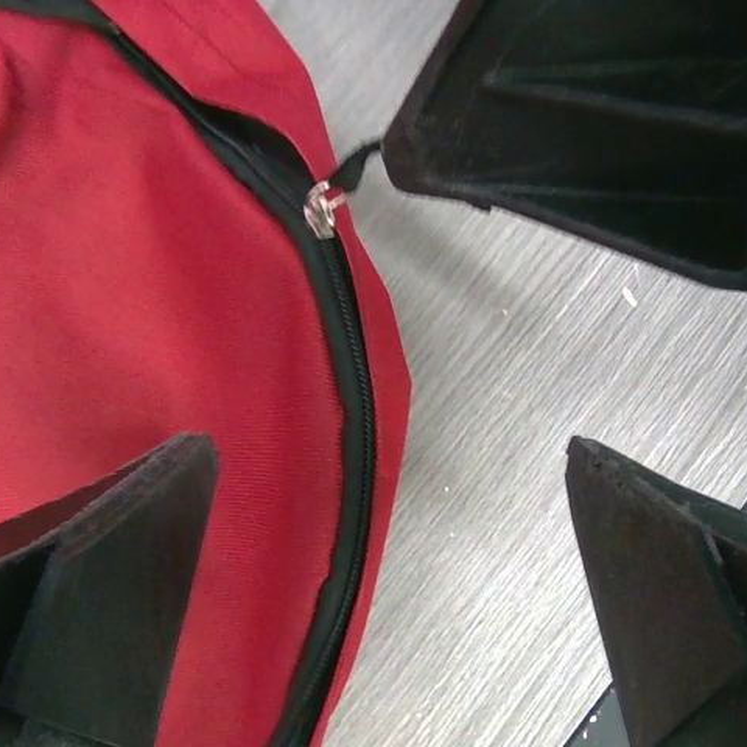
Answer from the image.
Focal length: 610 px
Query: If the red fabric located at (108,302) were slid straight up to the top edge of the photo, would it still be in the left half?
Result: Yes
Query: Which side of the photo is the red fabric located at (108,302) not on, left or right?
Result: Right
